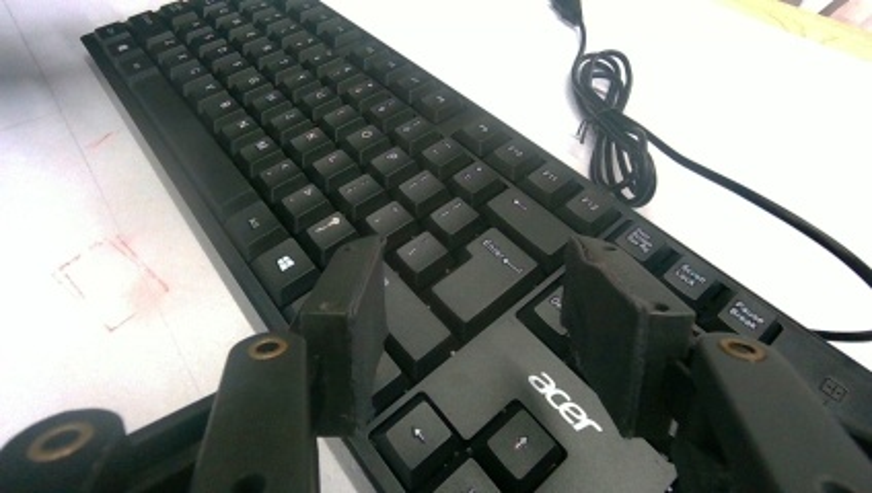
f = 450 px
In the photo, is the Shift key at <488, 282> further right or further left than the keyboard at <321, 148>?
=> right
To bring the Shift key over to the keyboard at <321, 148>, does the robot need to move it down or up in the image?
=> up
